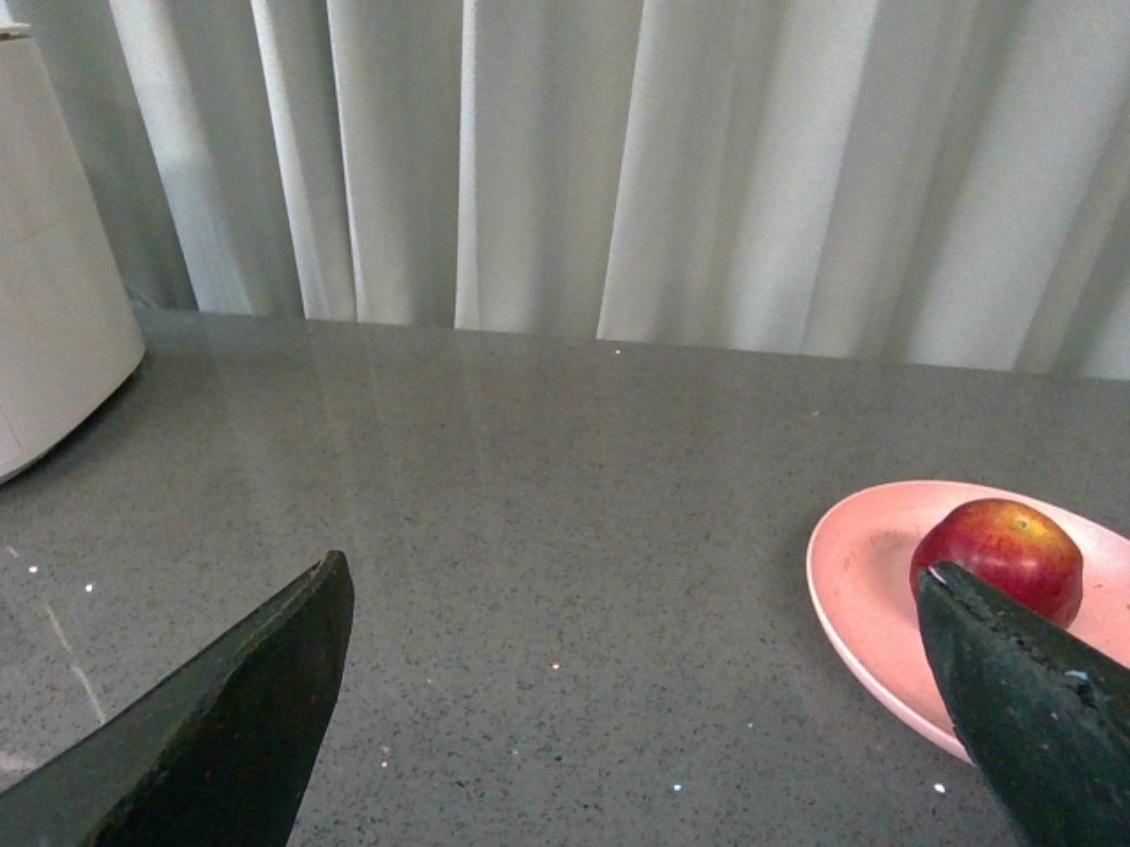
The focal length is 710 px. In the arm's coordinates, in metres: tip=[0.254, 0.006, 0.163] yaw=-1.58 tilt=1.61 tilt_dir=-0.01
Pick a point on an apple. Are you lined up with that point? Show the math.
Apple: at (1001, 539)
Where the gripper would land if it went straight down: below the picture
Error right in the picture ≈ 0.228 m
Error up in the picture ≈ 0.222 m
Picture right, in the arm's axes = (cos(yaw), sin(yaw)) = (cos(-1.58), sin(-1.58)) = (-0.009, -1.000)
Picture up, in the arm's axes = (-sin(yaw), cos(yaw)) = (1.000, -0.009)
Move = error right × picture right + error up × picture up = 0.228 × (-0.009, -1.000) + 0.222 × (1.000, -0.009) = (0.220, -0.230) m
New position = tip + move = (0.254, 0.006) + (0.220, -0.230) = (0.474, -0.224) m
Distance to move = √(0.220² + (-0.230)²) = 0.318 m
Lined up (within 0.02 m)? 0.318 ≥ 0.02, so no
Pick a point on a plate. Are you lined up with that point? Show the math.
Plate: at (860, 546)
Where the gripper would land if it went straight down: below the picture
Error right in the picture ≈ 0.191 m
Error up in the picture ≈ 0.292 m
Picture right, in the arm's axes = (cos(yaw), sin(yaw)) = (cos(-1.58), sin(-1.58)) = (-0.009, -1.000)
Picture up, in the arm's axes = (-sin(yaw), cos(yaw)) = (1.000, -0.009)
Move = error right × picture right + error up × picture up = 0.191 × (-0.009, -1.000) + 0.292 × (1.000, -0.009) = (0.290, -0.194) m
New position = tip + move = (0.254, 0.006) + (0.290, -0.194) = (0.544, -0.188) m
Distance to move = √(0.290² + (-0.194)²) = 0.349 m
Lined up (within 0.02 m)? 0.349 ≥ 0.02, so no
